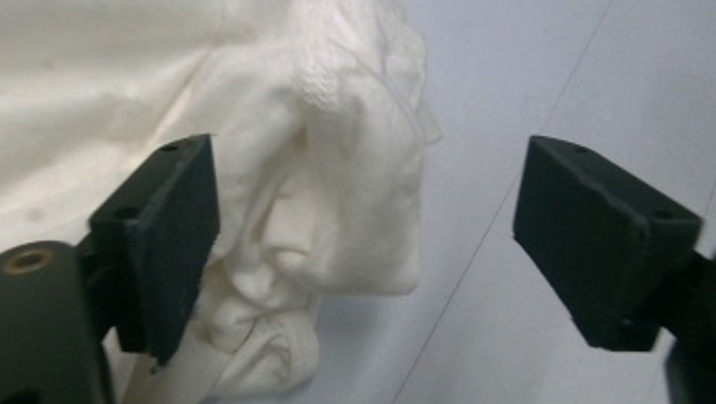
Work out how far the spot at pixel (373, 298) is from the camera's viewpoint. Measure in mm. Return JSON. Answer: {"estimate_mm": 169}
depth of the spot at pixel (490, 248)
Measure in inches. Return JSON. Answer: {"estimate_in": 7.5}
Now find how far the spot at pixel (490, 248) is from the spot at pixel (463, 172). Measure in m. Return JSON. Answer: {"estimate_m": 0.034}
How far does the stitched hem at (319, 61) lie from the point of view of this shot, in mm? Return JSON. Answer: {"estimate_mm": 102}
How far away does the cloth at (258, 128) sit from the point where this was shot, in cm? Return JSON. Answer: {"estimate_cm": 10.4}
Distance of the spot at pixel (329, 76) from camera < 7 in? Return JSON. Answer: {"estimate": true}
